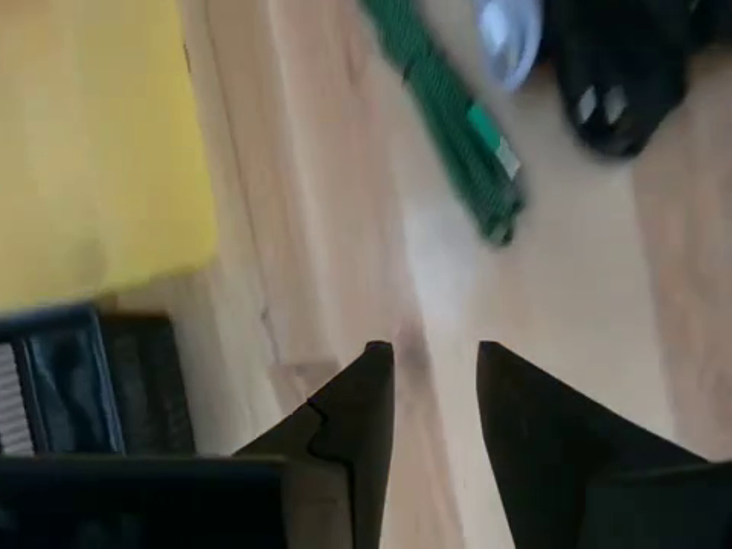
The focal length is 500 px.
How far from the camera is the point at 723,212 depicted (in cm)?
15.9

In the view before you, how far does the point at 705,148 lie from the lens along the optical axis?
0.522 feet

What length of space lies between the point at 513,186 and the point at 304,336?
0.385 ft

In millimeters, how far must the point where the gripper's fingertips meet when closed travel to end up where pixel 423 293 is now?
99

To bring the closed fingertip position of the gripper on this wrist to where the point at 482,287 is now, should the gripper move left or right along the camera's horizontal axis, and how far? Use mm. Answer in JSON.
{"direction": "right", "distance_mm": 31}

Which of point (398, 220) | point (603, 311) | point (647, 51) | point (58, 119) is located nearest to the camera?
point (647, 51)

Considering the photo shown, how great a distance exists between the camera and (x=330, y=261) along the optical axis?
22.4cm

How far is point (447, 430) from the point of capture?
20.8cm

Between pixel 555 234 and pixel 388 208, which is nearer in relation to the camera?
pixel 555 234

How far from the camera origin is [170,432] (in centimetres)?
24.6

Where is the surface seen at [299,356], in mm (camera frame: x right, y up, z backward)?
(-31, -39, -236)

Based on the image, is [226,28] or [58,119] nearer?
[226,28]

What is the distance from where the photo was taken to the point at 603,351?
0.588ft

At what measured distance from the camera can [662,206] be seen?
166 millimetres

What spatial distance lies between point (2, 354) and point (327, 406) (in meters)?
0.246

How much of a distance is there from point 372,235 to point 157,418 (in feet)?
0.443

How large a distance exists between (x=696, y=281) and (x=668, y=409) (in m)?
0.047

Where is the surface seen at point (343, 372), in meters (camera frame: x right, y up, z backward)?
(-0.004, -0.018, -0.089)

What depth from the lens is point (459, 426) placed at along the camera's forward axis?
20.6 centimetres

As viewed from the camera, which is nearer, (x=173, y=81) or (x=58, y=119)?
(x=173, y=81)

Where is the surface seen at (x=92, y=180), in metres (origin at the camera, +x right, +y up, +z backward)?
(-0.151, 0.052, -0.281)

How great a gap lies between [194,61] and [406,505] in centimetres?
23.3

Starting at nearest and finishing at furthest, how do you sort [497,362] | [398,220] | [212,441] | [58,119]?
[497,362] < [398,220] < [212,441] < [58,119]

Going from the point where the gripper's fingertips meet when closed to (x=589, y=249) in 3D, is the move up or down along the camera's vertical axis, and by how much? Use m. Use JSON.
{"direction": "up", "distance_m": 0.029}

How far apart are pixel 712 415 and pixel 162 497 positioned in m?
0.192

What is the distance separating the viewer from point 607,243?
17.5 centimetres

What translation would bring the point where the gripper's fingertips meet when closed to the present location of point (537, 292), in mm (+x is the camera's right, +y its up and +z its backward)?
(50, 13, -78)
